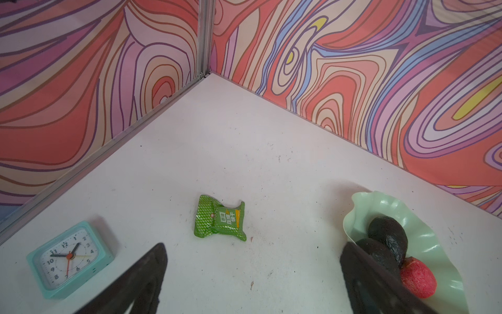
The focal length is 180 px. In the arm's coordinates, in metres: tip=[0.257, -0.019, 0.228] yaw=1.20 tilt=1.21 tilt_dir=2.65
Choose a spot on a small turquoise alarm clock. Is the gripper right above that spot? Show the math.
Small turquoise alarm clock: at (68, 259)
Going straight down, the gripper lands at: (203, 296)
Offset right in the image: about -0.171 m
Offset up in the image: about 0.030 m
Image right, in the arm's axes = (cos(yaw), sin(yaw)) = (cos(1.20), sin(1.20)) = (0.362, 0.932)
Image up, in the arm's axes = (-sin(yaw), cos(yaw)) = (-0.932, 0.362)
Move = offset right * image right + offset up * image up = -0.171 * (0.362, 0.932) + 0.030 * (-0.932, 0.362) = (-0.090, -0.149) m
Goal = tip + move = (0.257, -0.019) + (-0.090, -0.149) = (0.167, -0.168) m
Distance to move = sqrt((-0.090)^2 + (-0.149)^2) = 0.174 m
Lined up (within 0.02 m)? 0.174 >= 0.02, so no
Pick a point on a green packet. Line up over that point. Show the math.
Green packet: at (217, 218)
Going straight down, the gripper lands at: (203, 296)
Offset right in the image: about 0.003 m
Offset up in the image: about 0.099 m
Image right, in the arm's axes = (cos(yaw), sin(yaw)) = (cos(1.20), sin(1.20)) = (0.362, 0.932)
Image up, in the arm's axes = (-sin(yaw), cos(yaw)) = (-0.932, 0.362)
Move = offset right * image right + offset up * image up = 0.003 * (0.362, 0.932) + 0.099 * (-0.932, 0.362) = (-0.091, 0.039) m
Goal = tip + move = (0.257, -0.019) + (-0.091, 0.039) = (0.166, 0.020) m
Distance to move = sqrt((-0.091)^2 + 0.039^2) = 0.099 m
Lined up before moving (within 0.02 m)? 0.099 >= 0.02, so no
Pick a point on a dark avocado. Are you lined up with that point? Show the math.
Dark avocado: at (386, 230)
Going straight down, the gripper lands at: (203, 296)
Offset right in the image: about 0.331 m
Offset up in the image: about 0.097 m
Image right, in the arm's axes = (cos(yaw), sin(yaw)) = (cos(1.20), sin(1.20)) = (0.362, 0.932)
Image up, in the arm's axes = (-sin(yaw), cos(yaw)) = (-0.932, 0.362)
Move = offset right * image right + offset up * image up = 0.331 * (0.362, 0.932) + 0.097 * (-0.932, 0.362) = (0.029, 0.344) m
Goal = tip + move = (0.257, -0.019) + (0.029, 0.344) = (0.286, 0.325) m
Distance to move = sqrt(0.029^2 + 0.344^2) = 0.345 m
Lined up (within 0.02 m)? 0.345 >= 0.02, so no
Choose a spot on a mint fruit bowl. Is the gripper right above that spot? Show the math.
Mint fruit bowl: at (374, 204)
Going straight down, the gripper lands at: (203, 296)
Offset right in the image: about 0.334 m
Offset up in the image: about 0.150 m
Image right, in the arm's axes = (cos(yaw), sin(yaw)) = (cos(1.20), sin(1.20)) = (0.362, 0.932)
Image up, in the arm's axes = (-sin(yaw), cos(yaw)) = (-0.932, 0.362)
Move = offset right * image right + offset up * image up = 0.334 * (0.362, 0.932) + 0.150 * (-0.932, 0.362) = (-0.019, 0.366) m
Goal = tip + move = (0.257, -0.019) + (-0.019, 0.366) = (0.238, 0.347) m
Distance to move = sqrt((-0.019)^2 + 0.366^2) = 0.366 m
Lined up (within 0.02 m)? 0.366 >= 0.02, so no
